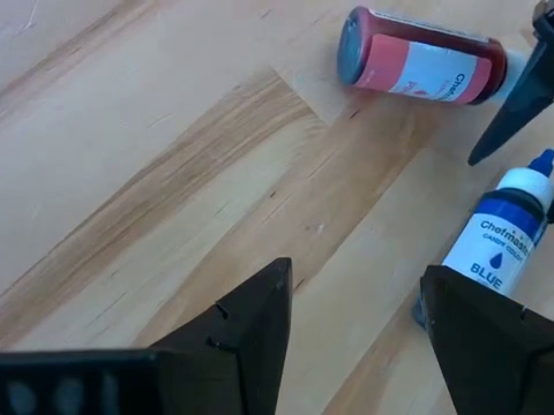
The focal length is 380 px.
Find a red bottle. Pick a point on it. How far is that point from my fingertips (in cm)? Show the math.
Where the fingertips would meet: at (361, 276), depth ≈ 11.0 cm
Red bottle: at (421, 73), depth ≈ 17.1 cm
Forward = object depth − fingertip depth = 17.1 − 11.0 = 6.1 cm
Right of the fingertips ≈ 3.4 cm
Down from the fingertips ≈ -8.2 cm
Straight-line distance = √(forward² + right² + down²) = √(6.1² + 3.4² + (-8.2)²) = 10.8 cm
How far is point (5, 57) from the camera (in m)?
0.142
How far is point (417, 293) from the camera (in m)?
0.191
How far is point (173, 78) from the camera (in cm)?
16.2
